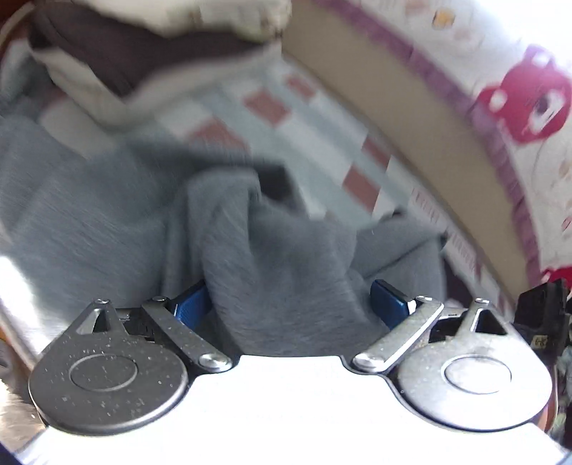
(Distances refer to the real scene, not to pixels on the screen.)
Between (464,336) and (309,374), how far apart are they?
0.050 metres

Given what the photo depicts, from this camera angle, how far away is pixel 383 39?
0.398 meters

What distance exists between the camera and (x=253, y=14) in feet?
0.765

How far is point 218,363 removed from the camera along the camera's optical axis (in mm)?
63

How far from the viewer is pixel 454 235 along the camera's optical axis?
0.559 metres

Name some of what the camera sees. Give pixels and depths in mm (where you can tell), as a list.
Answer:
- grey garment [269, 251]
- checked mat [321, 143]: 419 mm
- bear-print quilt [517, 101]

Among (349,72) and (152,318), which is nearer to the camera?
(152,318)

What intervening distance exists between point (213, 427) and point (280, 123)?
405 millimetres

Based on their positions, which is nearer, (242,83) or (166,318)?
(166,318)

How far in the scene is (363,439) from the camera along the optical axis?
41mm

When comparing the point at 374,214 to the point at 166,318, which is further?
the point at 374,214

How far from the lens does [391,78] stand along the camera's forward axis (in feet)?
1.480

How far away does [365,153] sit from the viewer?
18.79 inches

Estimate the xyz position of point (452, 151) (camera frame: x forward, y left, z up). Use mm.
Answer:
(493, -349, 190)

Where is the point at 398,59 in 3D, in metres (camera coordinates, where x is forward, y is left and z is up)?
(0.415, -0.209, 0.353)

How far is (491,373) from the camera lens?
50 mm

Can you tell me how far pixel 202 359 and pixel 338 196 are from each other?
0.348 meters

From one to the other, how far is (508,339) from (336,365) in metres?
0.059
